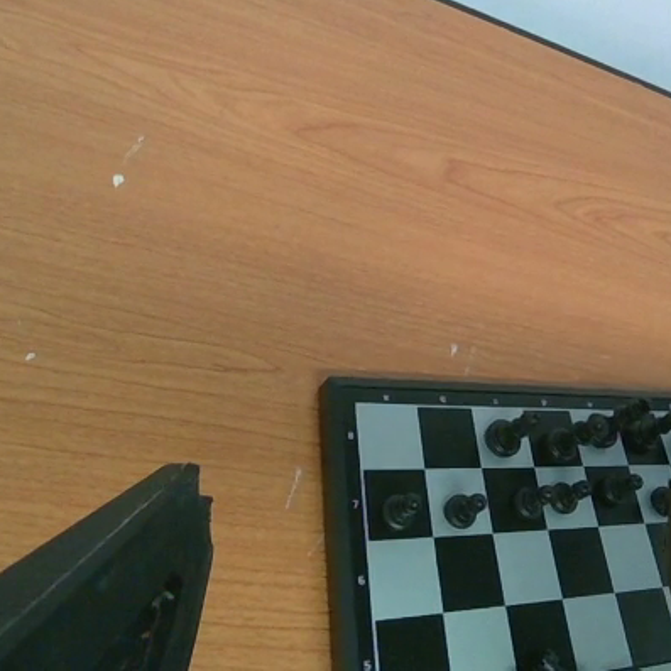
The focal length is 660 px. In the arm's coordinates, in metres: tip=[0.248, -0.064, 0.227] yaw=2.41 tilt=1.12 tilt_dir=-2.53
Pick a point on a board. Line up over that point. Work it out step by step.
Board: pixel (506, 594)
Spot straight below the gripper: (206, 657)
Gap right in the picture ~ 0.127 m
Gap up in the picture ~ 0.031 m
Picture right, in the arm's axes = (cos(yaw), sin(yaw)) = (cos(2.41), sin(2.41)) = (-0.744, 0.668)
Picture up, in the arm's axes = (-sin(yaw), cos(yaw)) = (-0.668, -0.744)
Move = gap right * picture right + gap up * picture up = 0.127 * (-0.744, 0.668) + 0.031 * (-0.668, -0.744) = (-0.115, 0.062) m
New position = tip + move = (0.248, -0.064) + (-0.115, 0.062) = (0.133, -0.002) m
Distance to move = sqrt((-0.115)**2 + 0.062**2) = 0.131 m
Lined up to begin with (within 0.02 m)? 0.131 >= 0.02, so no
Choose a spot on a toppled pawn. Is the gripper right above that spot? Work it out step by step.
Toppled pawn: pixel (644, 433)
Spot straight below the gripper: (206, 657)
Gap right in the picture ~ 0.218 m
Gap up in the picture ~ 0.121 m
Picture right, in the arm's axes = (cos(yaw), sin(yaw)) = (cos(2.41), sin(2.41)) = (-0.744, 0.668)
Picture up, in the arm's axes = (-sin(yaw), cos(yaw)) = (-0.668, -0.744)
Move = gap right * picture right + gap up * picture up = 0.218 * (-0.744, 0.668) + 0.121 * (-0.668, -0.744) = (-0.243, 0.056) m
New position = tip + move = (0.248, -0.064) + (-0.243, 0.056) = (0.005, -0.008) m
Distance to move = sqrt((-0.243)**2 + 0.056**2) = 0.249 m
Lined up (within 0.02 m)? 0.249 >= 0.02, so no
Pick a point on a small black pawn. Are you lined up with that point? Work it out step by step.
Small black pawn: pixel (460, 509)
Spot straight below the gripper: (206, 657)
Gap right in the picture ~ 0.100 m
Gap up in the picture ~ 0.064 m
Picture right, in the arm's axes = (cos(yaw), sin(yaw)) = (cos(2.41), sin(2.41)) = (-0.744, 0.668)
Picture up, in the arm's axes = (-sin(yaw), cos(yaw)) = (-0.668, -0.744)
Move = gap right * picture right + gap up * picture up = 0.100 * (-0.744, 0.668) + 0.064 * (-0.668, -0.744) = (-0.117, 0.019) m
New position = tip + move = (0.248, -0.064) + (-0.117, 0.019) = (0.131, -0.045) m
Distance to move = sqrt((-0.117)**2 + 0.019**2) = 0.119 m
Lined up (within 0.02 m)? 0.119 >= 0.02, so no
